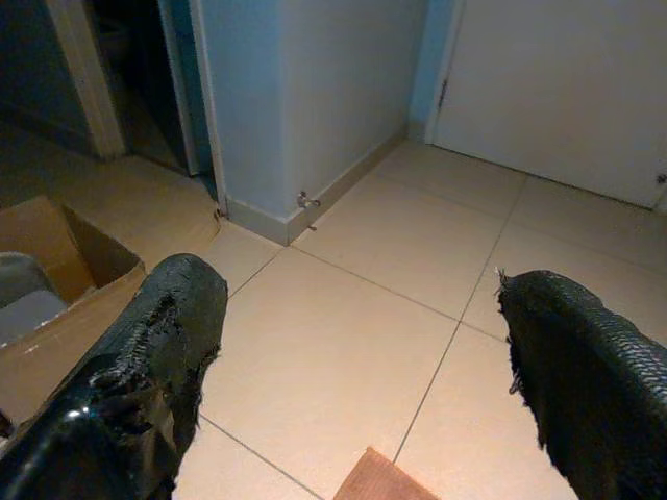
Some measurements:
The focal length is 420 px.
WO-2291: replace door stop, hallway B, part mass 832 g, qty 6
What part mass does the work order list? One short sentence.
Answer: The work order lists a part mass of 832 g.
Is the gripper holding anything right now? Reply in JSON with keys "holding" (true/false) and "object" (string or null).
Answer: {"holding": false, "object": null}
I want to know how far point <136, 364> is from the camera. Use millimetres. Number only.
Answer: 60
What's the depth to the small metal fitting at <304, 199>? Use millimetres. Number only.
Answer: 1217
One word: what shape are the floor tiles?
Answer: Square
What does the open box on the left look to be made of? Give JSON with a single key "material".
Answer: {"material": "cardboard"}
What distance separates point <311, 456> from the camera? Use millimetres. Number only.
Answer: 812
